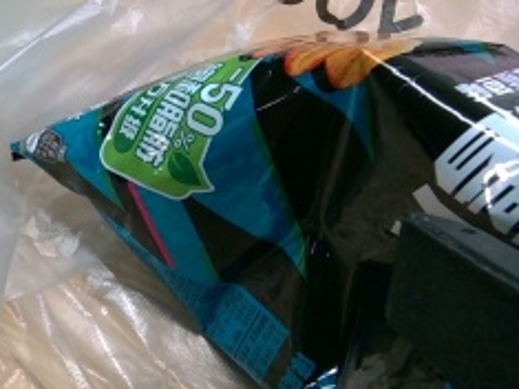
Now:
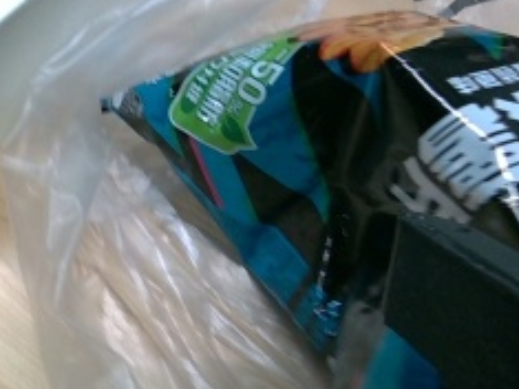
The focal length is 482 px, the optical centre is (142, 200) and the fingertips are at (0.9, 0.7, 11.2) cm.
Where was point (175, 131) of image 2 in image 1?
[109, 176]
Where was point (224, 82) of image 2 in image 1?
[167, 112]
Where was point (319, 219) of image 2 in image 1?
[295, 273]
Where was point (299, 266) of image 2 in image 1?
[275, 331]
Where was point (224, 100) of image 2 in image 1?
[168, 133]
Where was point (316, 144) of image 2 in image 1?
[287, 181]
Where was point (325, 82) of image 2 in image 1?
[294, 104]
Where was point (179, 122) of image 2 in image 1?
[114, 164]
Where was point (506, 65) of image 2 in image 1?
[507, 70]
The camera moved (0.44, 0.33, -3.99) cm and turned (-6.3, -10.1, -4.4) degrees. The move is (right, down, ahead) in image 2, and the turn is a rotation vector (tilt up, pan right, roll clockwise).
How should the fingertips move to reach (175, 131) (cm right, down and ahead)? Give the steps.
Match in image 1: (109, 176)
Lens distortion: small
With the camera's turn undone = (109, 176) rotated by (6.3, 10.1, 4.4) degrees = (198, 123)
Shift in x = 198 - 175 = 23 px
Pixels from centre = 198 - 142 = 56 px
Depth = (focal length * move right - pixels from centre * move ahead) / shift = (482 * 0.44 - 56 * (-3.99)) / 23 = (212.08 - (-223.44)) / 23 = 435.52 / 23 = 18.9 cm
Right of the camera = (x - centre x) * depth / focal length = (175 - 142) * 18.9 / 482 = 1.3 cm
Down from the camera = (y - centre y) * depth / focal length = (131 - 200) * 18.9 / 482 = -2.7 cm
Offset = (right, down, depth) - fingertips = (1.3, -2.7, 18.9) - (0.9, 0.7, 11.2) = (0.4, -3.4, 7.7) cm
Between the fingers? no
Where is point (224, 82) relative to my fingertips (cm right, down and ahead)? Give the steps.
Match in image 1: (167, 112)
Lens distortion: small
With the camera's turn undone = (167, 112) rotated by (6.3, 10.1, 4.4) degrees = (265, 58)
Shift in x = 265 - 224 = 41 px
Pixels from centre = 265 - 142 = 123 px
Depth = (focal length * move right - pixels from centre * move ahead) / shift = (482 * 0.44 - 123 * (-3.99)) / 41 = (212.08 - (-490.77)) / 41 = 702.85 / 41 = 17.1 cm
Right of the camera = (x - centre x) * depth / focal length = (224 - 142) * 17.1 / 482 = 2.9 cm
Down from the camera = (y - centre y) * depth / focal length = (82 - 200) * 17.1 / 482 = -4.2 cm
Offset = (right, down, depth) - fingertips = (2.9, -4.2, 17.1) - (0.9, 0.7, 11.2) = (2.0, -4.9, 5.9) cm
Between the fingers? no
